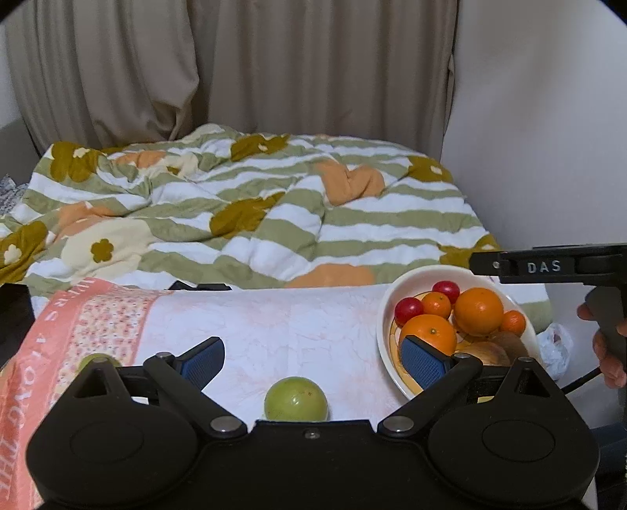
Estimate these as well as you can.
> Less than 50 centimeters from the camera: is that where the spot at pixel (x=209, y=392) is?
yes
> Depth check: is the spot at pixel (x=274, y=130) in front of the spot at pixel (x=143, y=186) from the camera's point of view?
no
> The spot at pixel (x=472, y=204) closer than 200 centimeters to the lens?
yes
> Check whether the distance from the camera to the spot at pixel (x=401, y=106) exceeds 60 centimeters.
yes
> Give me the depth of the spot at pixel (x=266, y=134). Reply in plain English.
Maybe 117.4 centimeters.
